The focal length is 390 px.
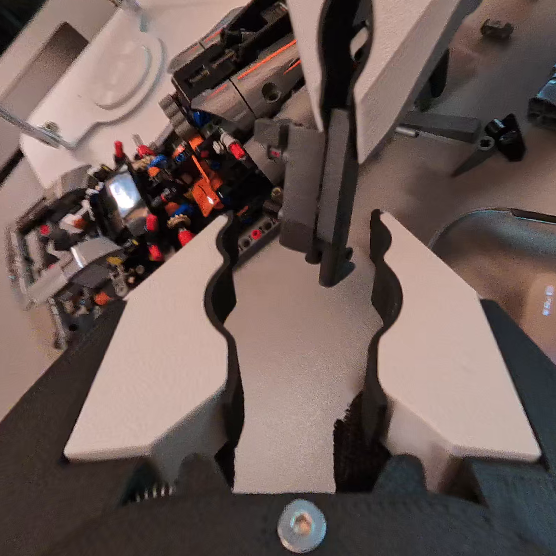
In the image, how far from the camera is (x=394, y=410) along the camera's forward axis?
0.07 meters

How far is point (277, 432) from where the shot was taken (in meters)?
0.20

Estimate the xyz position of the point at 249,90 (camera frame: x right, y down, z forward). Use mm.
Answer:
(-12, -88, 178)

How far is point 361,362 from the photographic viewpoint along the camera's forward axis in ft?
0.60

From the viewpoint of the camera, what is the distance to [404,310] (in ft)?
0.29

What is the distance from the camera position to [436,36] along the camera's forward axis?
0.307ft

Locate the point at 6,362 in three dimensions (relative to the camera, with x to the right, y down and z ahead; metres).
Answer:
(-0.199, 0.061, 0.309)

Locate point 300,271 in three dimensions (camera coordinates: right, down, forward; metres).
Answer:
(0.014, -0.004, 0.210)

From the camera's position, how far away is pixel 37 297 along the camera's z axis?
21.9cm

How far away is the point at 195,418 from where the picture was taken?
0.07 metres

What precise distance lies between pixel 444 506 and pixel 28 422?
6.7cm

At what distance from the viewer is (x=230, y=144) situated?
0.607 ft

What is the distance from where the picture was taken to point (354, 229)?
20.0 cm
